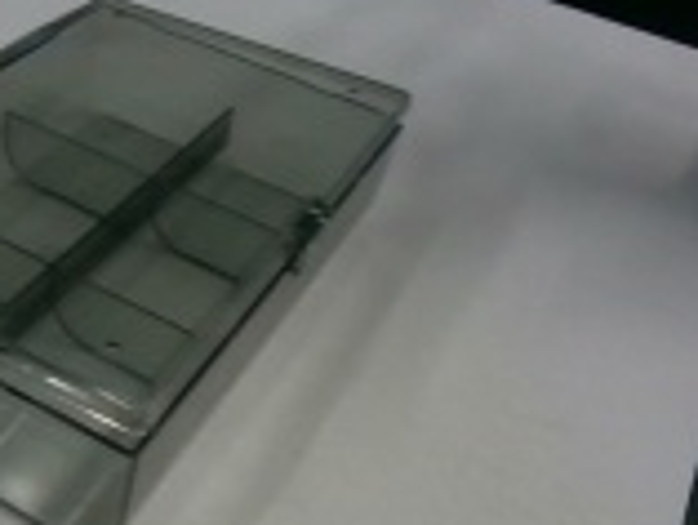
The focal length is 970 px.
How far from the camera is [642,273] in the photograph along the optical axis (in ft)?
1.304

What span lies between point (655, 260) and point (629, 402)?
0.292 feet

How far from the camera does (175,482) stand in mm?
255

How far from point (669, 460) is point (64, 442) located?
189 millimetres

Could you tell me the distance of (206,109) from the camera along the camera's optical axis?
1.190ft

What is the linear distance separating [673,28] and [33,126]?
0.421 m

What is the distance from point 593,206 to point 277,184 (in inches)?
5.39

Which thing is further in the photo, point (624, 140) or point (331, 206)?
point (624, 140)

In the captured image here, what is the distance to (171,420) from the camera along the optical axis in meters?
0.216

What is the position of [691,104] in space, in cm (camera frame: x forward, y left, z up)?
(52.9, -16.0, 7.5)

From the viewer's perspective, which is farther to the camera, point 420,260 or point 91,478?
point 420,260

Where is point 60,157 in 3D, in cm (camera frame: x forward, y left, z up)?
(34.6, 10.6, 3.9)

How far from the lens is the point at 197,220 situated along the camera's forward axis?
344 mm

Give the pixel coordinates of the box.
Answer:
[68, 255]

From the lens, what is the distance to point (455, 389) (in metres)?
0.316

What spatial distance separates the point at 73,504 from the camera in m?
0.227

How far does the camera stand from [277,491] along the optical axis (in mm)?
263

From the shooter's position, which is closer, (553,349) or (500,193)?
(553,349)
